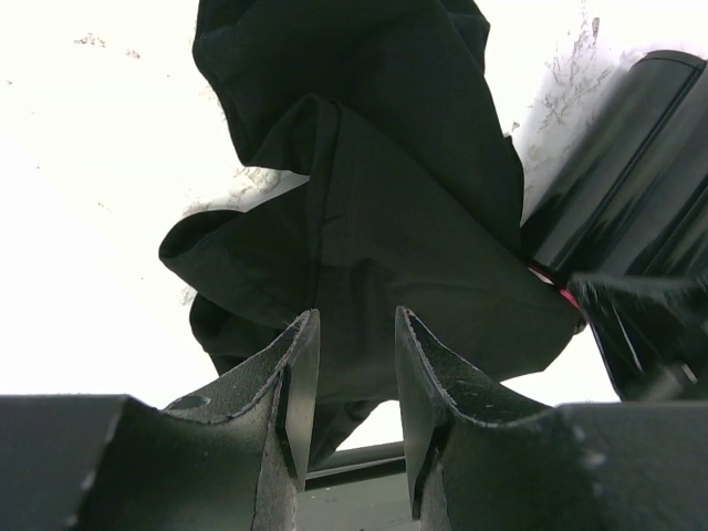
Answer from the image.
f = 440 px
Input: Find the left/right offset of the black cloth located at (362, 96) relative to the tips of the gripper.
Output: 0.003 m to the right
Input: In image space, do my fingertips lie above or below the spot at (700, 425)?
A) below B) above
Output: B)
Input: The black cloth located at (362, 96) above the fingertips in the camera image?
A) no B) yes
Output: B)
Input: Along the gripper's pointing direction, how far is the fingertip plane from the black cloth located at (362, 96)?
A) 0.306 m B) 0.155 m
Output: B)
